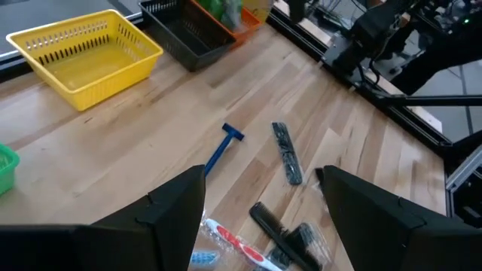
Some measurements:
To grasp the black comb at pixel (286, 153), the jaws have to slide right.
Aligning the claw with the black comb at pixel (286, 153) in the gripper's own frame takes 6.8 cm to the right and 12.0 cm down.
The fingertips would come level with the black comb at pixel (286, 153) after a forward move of 30.7 cm.
